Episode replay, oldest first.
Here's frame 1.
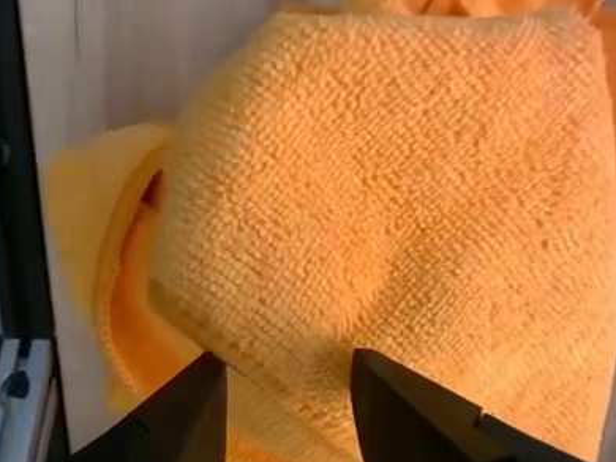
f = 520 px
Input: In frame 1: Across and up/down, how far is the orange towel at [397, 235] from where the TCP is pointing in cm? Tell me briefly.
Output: Just 2.3 centimeters right and 2.5 centimeters up.
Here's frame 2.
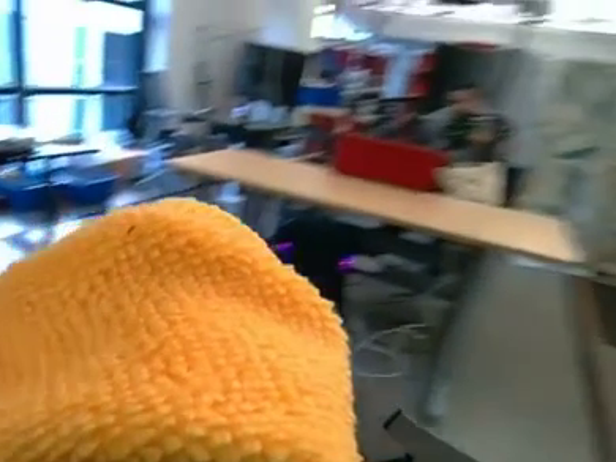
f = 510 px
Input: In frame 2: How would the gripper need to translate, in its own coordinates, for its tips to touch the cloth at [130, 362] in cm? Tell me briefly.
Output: Travel 2.8 centimeters left, 1.9 centimeters up and 3.1 centimeters back.
